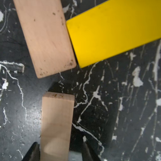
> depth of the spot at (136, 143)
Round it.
10 cm
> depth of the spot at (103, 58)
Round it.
7 cm
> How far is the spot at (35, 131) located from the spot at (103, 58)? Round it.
9 cm
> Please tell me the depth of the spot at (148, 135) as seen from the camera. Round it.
10 cm
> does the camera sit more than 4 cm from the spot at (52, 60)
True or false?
True
